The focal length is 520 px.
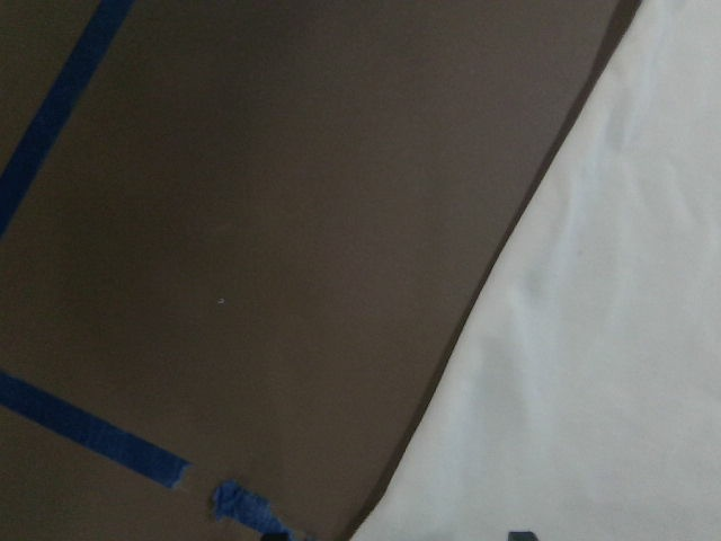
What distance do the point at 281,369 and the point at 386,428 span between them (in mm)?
39

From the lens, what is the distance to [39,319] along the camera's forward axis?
16.8 centimetres

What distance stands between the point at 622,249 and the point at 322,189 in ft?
0.335

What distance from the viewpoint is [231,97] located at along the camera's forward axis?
174 mm

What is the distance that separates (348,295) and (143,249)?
0.224 feet

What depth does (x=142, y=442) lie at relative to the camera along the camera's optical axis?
0.549ft

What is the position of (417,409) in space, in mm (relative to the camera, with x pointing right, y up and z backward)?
(18, -44, -171)

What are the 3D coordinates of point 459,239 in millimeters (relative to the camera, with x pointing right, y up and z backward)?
(33, 11, -174)

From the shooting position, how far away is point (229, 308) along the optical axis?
0.170 m

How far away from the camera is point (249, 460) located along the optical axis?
168mm

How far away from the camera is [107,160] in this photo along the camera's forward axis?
0.171m

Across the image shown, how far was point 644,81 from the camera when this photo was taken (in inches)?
7.00

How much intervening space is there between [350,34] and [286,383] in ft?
0.387

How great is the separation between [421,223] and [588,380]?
0.248 feet

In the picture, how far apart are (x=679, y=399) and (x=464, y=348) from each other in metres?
0.075

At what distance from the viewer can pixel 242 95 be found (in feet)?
0.570

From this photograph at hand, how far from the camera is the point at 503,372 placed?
17.2cm

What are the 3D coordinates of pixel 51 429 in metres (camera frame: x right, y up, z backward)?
(-0.099, -0.050, -0.166)
